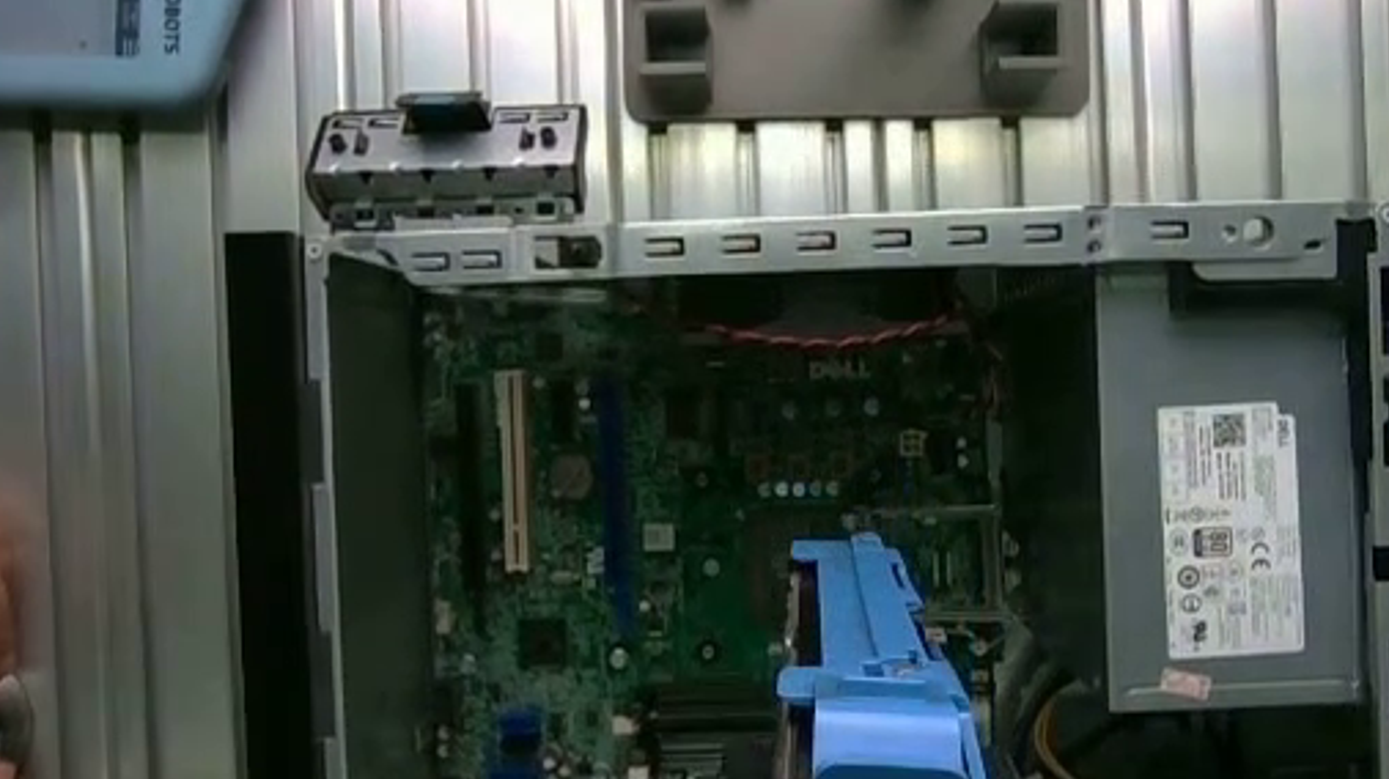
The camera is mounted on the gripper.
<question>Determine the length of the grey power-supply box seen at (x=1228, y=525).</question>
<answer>Maybe 120 mm.</answer>
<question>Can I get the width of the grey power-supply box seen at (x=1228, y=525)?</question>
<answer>78 mm</answer>
